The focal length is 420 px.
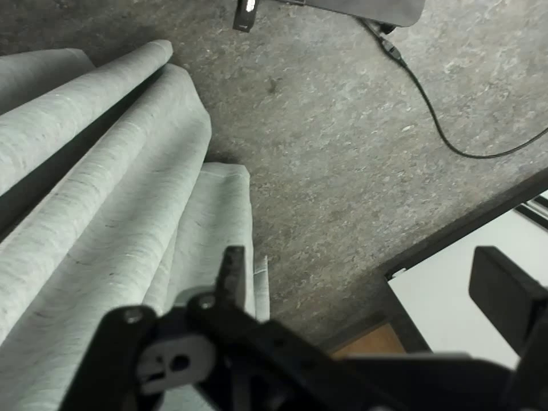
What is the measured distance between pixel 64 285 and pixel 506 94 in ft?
3.852

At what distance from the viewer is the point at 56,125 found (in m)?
0.416

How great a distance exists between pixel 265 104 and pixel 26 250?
87.4cm

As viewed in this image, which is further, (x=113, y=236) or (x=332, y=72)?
(x=332, y=72)

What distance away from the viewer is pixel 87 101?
49.4cm

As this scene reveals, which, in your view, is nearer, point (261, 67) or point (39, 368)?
point (39, 368)

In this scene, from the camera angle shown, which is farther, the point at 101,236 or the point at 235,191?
the point at 235,191

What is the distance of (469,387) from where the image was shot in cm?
8.6

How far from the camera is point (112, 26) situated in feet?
3.295

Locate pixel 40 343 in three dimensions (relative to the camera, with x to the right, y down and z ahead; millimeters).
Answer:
(-190, 112, 342)

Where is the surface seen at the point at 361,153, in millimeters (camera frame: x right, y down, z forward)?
(249, -147, 1187)

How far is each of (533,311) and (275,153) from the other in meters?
1.067

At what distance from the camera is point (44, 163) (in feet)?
1.379

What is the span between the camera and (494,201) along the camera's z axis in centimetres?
128.8

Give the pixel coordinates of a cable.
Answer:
[436,123]

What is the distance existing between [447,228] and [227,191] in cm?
74.9

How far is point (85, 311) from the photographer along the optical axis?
37.1 cm

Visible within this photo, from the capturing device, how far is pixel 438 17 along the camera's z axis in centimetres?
103.8
